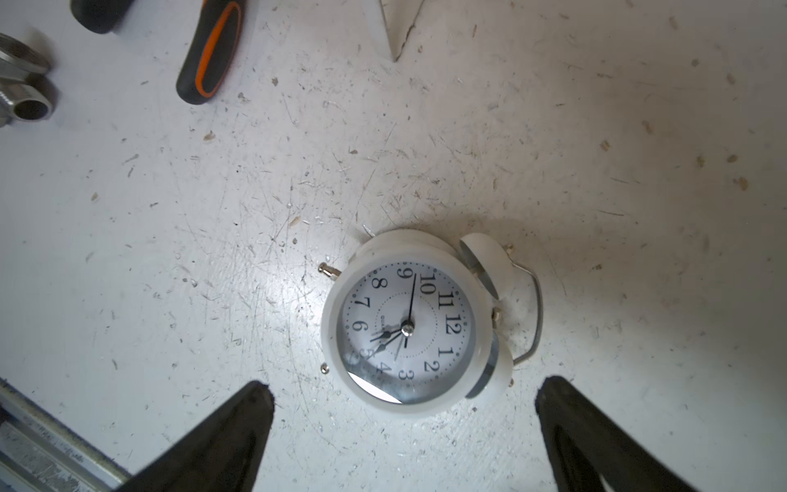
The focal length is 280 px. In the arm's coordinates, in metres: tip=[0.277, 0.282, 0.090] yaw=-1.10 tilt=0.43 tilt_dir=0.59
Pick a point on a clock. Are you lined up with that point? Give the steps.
Clock: pixel (416, 352)
Going straight down, the gripper lands at: (406, 345)
Offset right in the picture ≈ 0.005 m
Offset up in the picture ≈ -0.003 m
Picture right, in the arm's axes = (cos(yaw), sin(yaw)) = (cos(-1.10), sin(-1.10)) = (0.454, -0.891)
Picture up, in the arm's axes = (-sin(yaw), cos(yaw)) = (0.891, 0.454)
Move = offset right × picture right + offset up × picture up = 0.005 × (0.454, -0.891) + (-0.003) × (0.891, 0.454) = (0.000, -0.006) m
Target = tip + move = (0.277, 0.282) + (0.000, -0.006) = (0.277, 0.276) m
Distance to move = √(0.000² + (-0.006)²) = 0.006 m
Lined up (within 0.02 m)? 0.006 < 0.02, so yes
